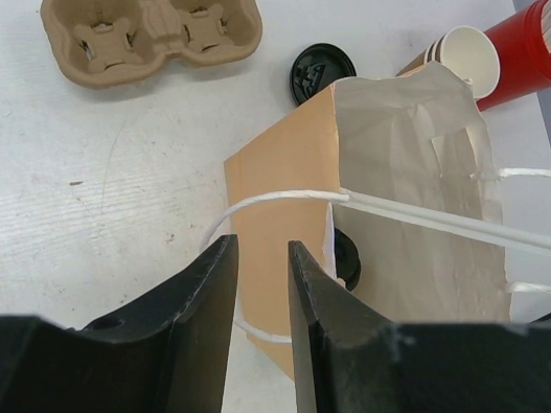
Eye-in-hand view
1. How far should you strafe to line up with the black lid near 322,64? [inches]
right 2.3
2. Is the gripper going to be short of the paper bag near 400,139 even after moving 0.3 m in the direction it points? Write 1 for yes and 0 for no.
0
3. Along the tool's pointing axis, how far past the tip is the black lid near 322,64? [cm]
38.0
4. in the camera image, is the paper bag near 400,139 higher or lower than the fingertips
higher
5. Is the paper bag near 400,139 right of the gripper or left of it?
right
